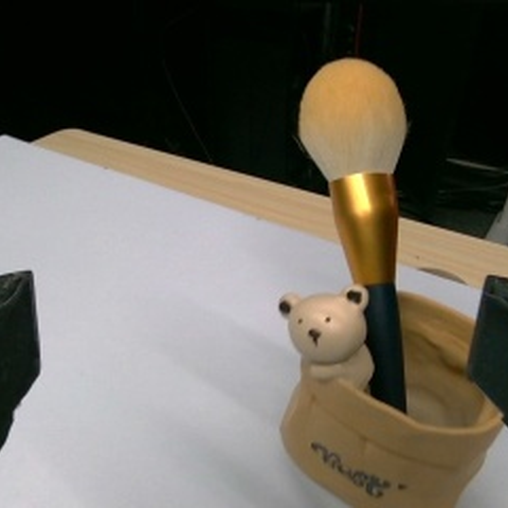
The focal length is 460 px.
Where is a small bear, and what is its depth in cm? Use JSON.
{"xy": [327, 322], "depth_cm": 16.2}
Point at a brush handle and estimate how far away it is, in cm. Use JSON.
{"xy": [384, 312], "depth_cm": 18.3}
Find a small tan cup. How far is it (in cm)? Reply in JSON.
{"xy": [396, 460], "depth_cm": 16.6}
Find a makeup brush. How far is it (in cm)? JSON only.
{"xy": [352, 121], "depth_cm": 18.2}
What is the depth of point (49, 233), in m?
0.408
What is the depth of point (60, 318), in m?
0.319
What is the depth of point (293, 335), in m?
0.171
